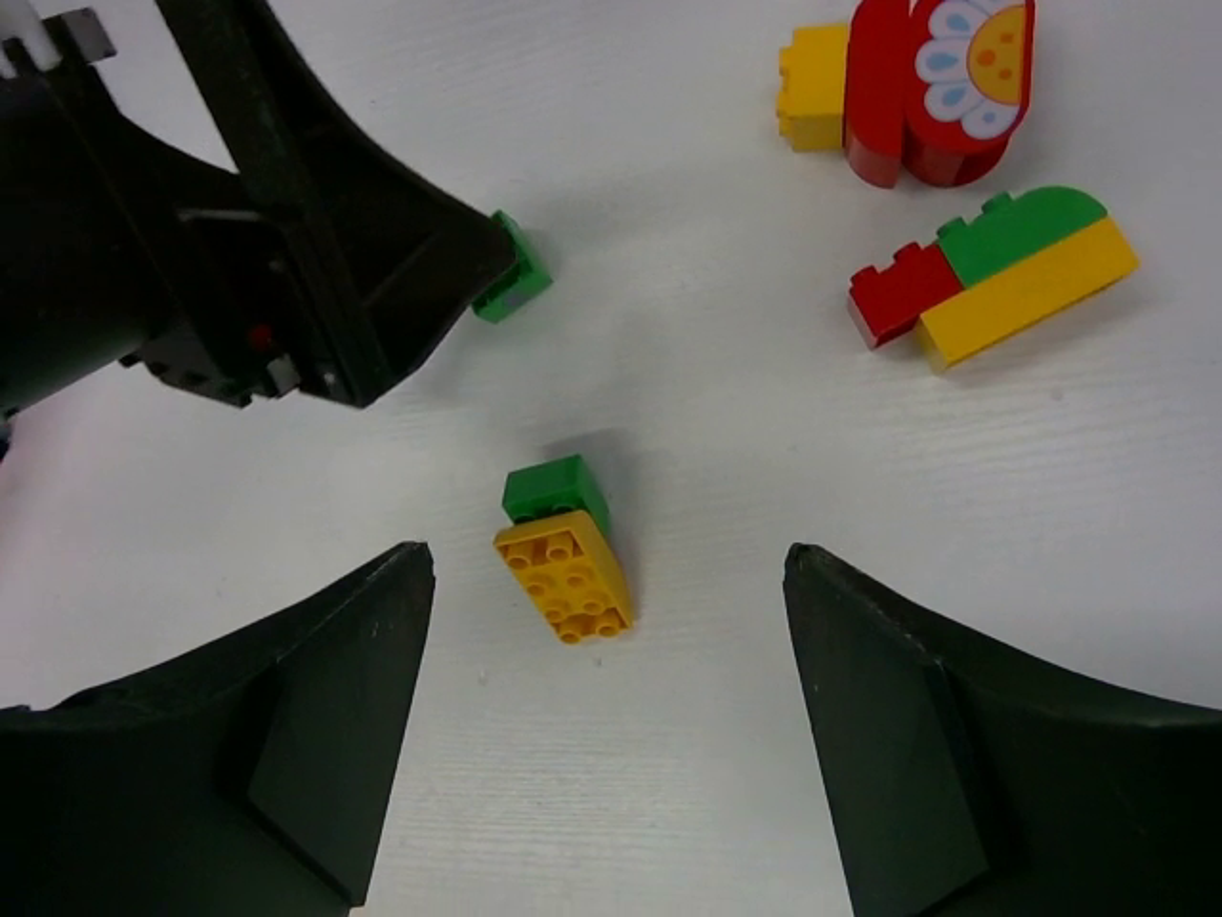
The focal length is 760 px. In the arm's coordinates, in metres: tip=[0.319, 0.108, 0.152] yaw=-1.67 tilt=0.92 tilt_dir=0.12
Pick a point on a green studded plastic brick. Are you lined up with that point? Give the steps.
Green studded plastic brick: pixel (527, 277)
Spot straight below the gripper: (719, 519)
Error right in the picture: about -0.072 m
Error up in the picture: about 0.096 m
Picture right, in the arm's axes = (cos(yaw), sin(yaw)) = (cos(-1.67), sin(-1.67)) = (-0.099, -0.995)
Picture up, in the arm's axes = (-sin(yaw), cos(yaw)) = (0.995, -0.099)
Move = error right * picture right + error up * picture up = -0.072 * (-0.099, -0.995) + 0.096 * (0.995, -0.099) = (0.103, 0.062) m
Goal = tip + move = (0.319, 0.108) + (0.103, 0.062) = (0.422, 0.170) m
Length of the move = sqrt(0.103^2 + 0.062^2) = 0.120 m
Lined up (within 0.02 m)? 0.120 >= 0.02, so no
